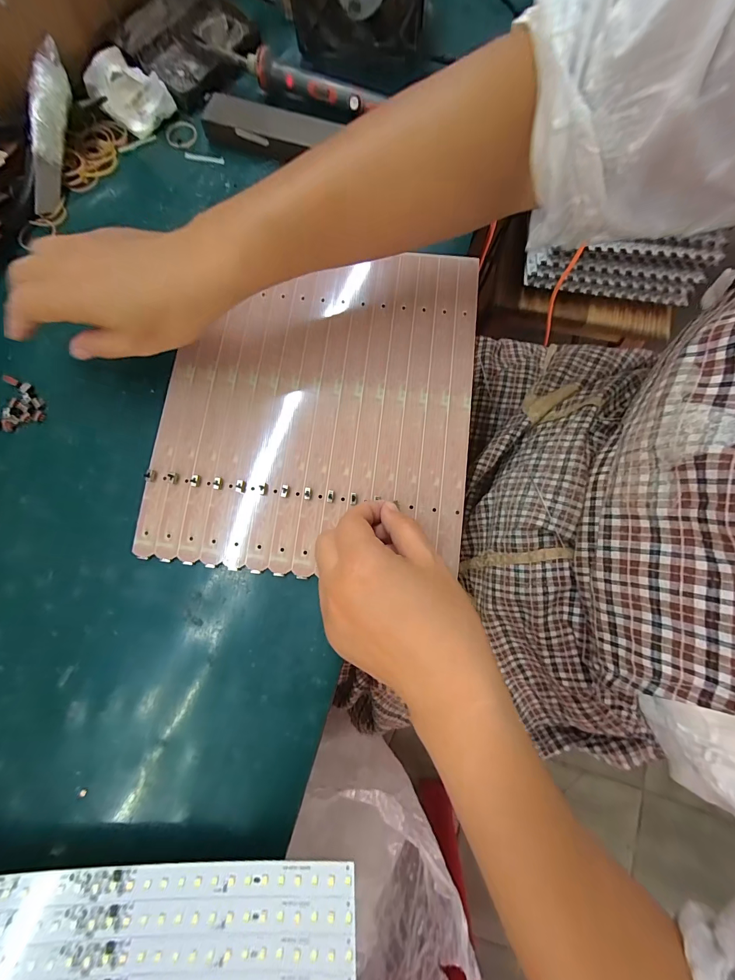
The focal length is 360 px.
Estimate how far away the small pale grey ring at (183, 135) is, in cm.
35.1
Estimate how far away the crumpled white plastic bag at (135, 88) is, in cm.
34.4
